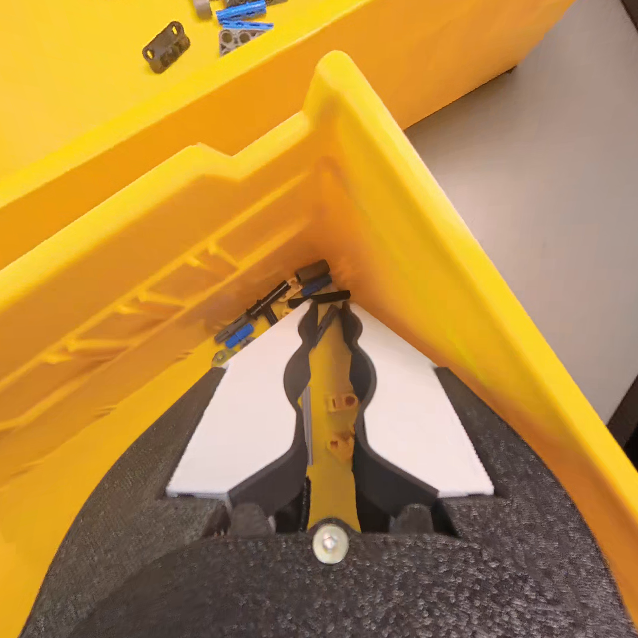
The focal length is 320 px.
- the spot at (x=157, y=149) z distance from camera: 7.4 centimetres
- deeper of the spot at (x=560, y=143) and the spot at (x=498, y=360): the spot at (x=560, y=143)
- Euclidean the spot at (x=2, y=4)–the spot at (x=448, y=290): 24.7 centimetres
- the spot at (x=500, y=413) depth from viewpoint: 8.9 centimetres
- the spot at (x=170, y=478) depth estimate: 6.5 centimetres
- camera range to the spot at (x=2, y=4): 16.9 centimetres
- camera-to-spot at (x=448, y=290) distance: 7.7 centimetres
